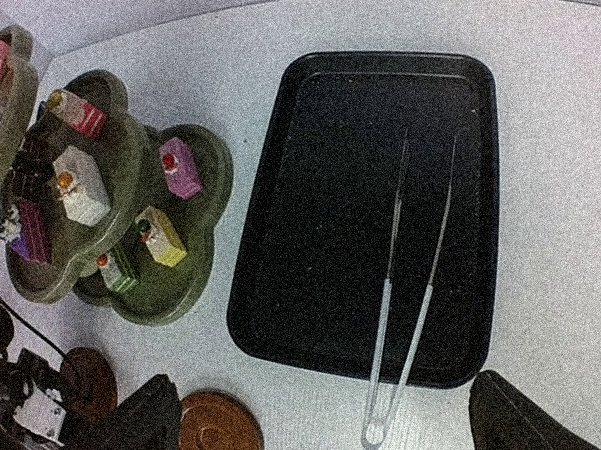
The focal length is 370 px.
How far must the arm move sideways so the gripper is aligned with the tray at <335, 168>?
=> right: 13 mm
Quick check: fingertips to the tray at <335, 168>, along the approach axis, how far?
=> 304 mm
